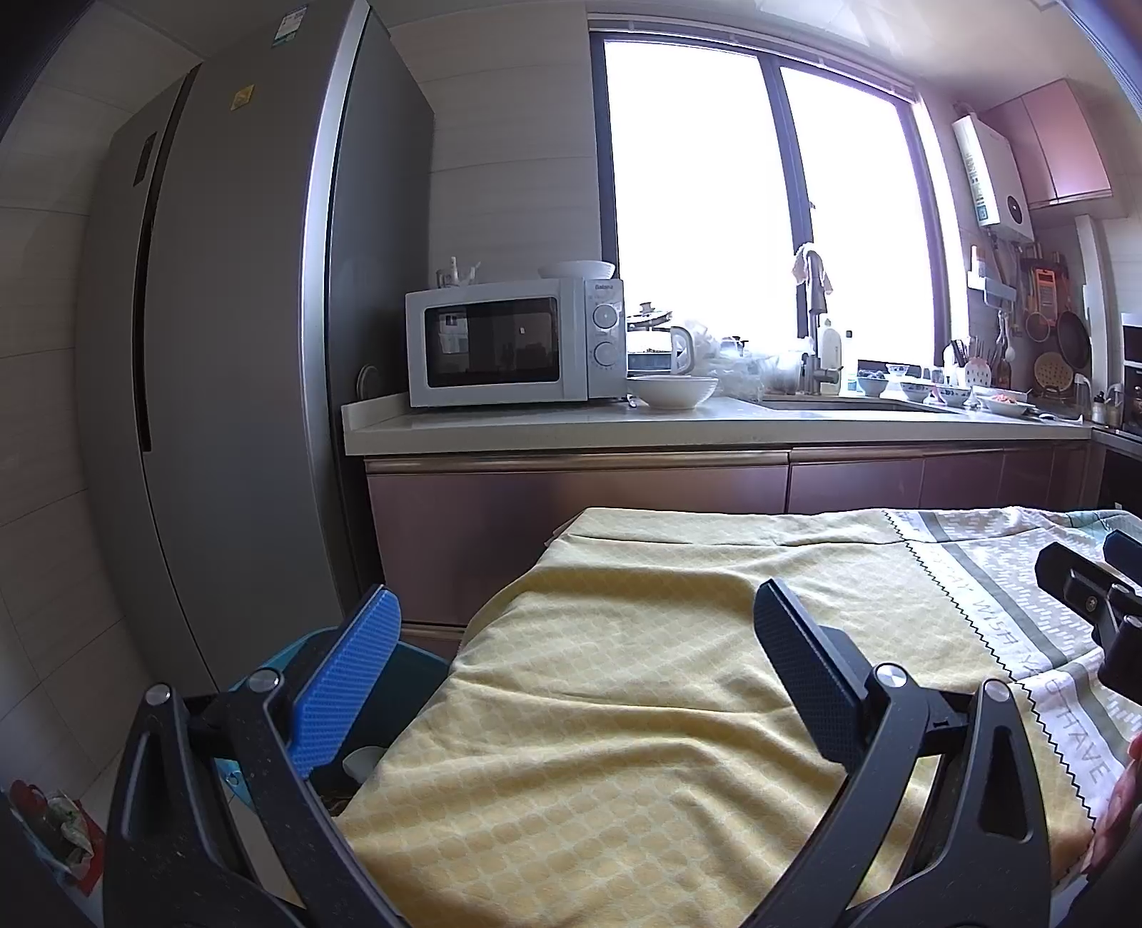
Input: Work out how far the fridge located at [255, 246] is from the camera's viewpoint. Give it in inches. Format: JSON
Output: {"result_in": 20.1}
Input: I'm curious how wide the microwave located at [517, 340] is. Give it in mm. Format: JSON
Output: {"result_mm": 239}
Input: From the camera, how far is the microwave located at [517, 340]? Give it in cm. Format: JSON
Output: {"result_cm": 83.0}
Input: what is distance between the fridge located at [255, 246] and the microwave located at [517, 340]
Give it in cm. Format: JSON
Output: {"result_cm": 53.1}
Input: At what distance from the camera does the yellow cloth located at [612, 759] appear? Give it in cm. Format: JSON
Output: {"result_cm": 16.9}
